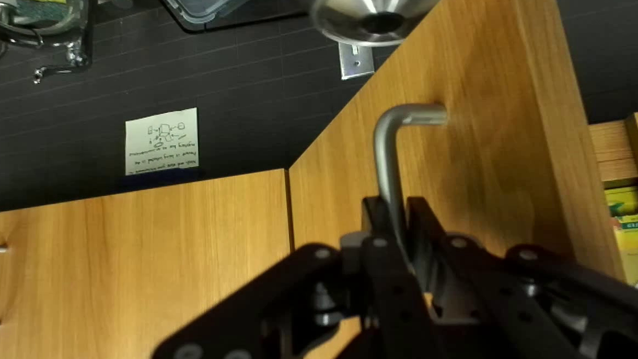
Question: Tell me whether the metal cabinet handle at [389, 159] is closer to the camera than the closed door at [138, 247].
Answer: yes

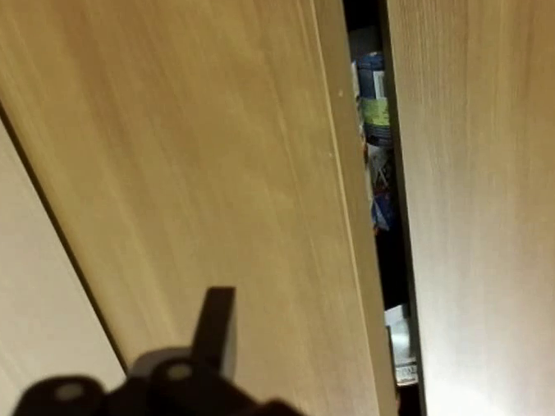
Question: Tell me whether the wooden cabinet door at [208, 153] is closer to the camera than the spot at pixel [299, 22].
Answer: no

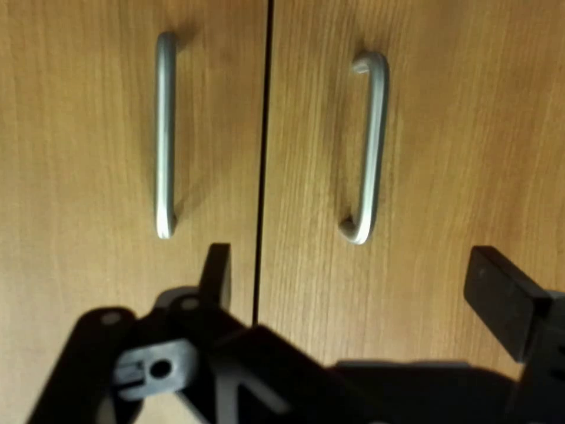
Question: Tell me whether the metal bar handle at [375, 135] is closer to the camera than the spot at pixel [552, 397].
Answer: no

